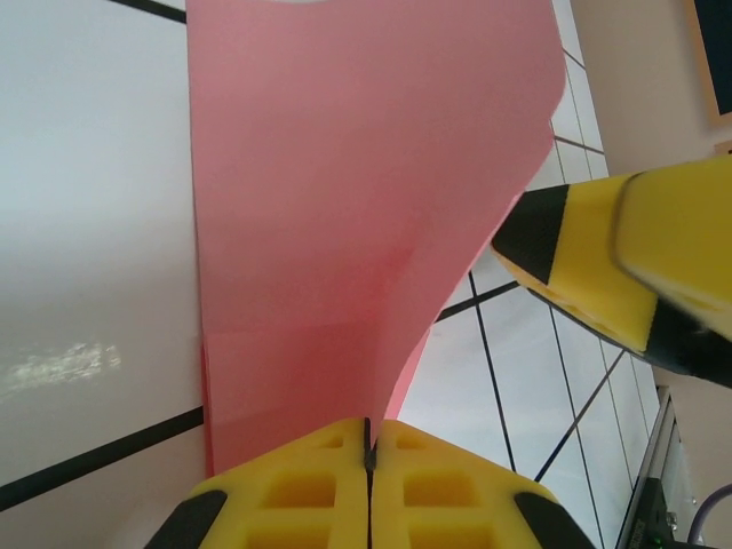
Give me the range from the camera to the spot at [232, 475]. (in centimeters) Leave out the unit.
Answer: 6.8
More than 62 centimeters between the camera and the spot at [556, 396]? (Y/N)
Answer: N
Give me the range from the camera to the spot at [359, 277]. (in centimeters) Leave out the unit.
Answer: 14.4
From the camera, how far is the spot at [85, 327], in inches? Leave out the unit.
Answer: 3.5
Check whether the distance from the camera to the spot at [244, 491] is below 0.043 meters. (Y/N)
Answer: N
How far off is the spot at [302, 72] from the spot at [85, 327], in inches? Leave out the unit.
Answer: 3.9
